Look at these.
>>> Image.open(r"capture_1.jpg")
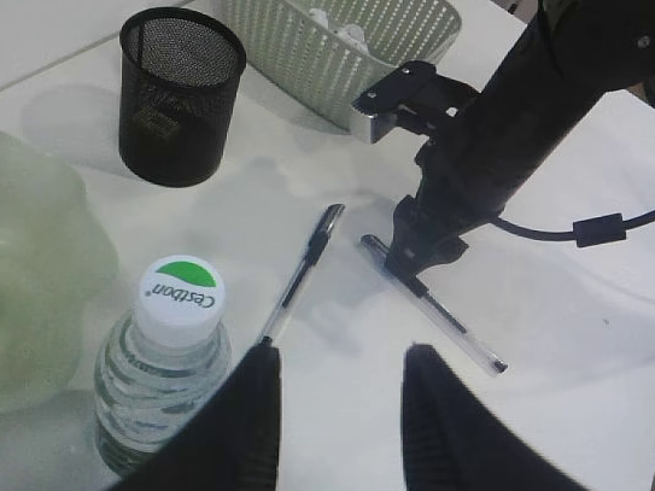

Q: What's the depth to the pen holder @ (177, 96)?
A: 39.2 cm
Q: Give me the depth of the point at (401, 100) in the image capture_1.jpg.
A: 36.0 cm
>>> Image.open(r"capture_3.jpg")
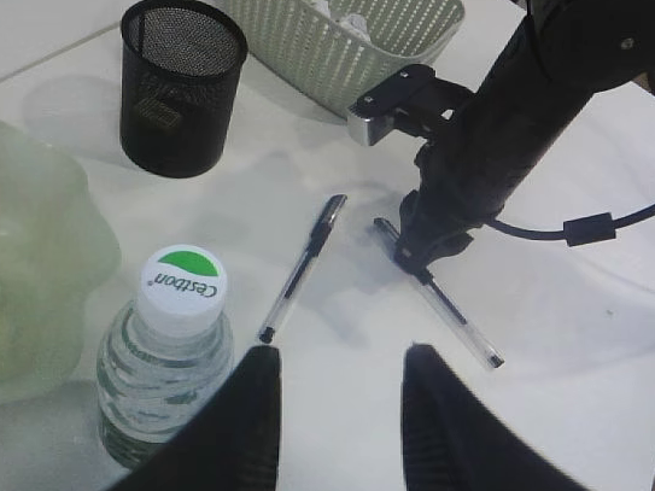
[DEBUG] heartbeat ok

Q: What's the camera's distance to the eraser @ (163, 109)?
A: 40.6 cm
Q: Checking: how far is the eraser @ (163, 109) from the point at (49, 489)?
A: 24.1 cm
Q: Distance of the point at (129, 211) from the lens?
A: 43.5 cm
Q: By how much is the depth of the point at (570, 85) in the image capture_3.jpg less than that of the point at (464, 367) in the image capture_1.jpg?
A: 16.1 cm
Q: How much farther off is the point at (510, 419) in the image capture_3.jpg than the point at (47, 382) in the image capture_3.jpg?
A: 12.7 cm
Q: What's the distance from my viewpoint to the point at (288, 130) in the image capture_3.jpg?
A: 53.0 cm
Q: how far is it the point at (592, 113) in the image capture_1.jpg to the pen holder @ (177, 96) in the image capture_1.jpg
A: 53.9 cm
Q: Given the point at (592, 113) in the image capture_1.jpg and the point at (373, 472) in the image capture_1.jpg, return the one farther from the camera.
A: The point at (592, 113) in the image capture_1.jpg
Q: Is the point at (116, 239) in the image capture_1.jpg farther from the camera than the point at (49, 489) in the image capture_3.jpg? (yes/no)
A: Yes
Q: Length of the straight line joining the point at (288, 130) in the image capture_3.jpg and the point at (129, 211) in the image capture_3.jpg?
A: 16.5 cm
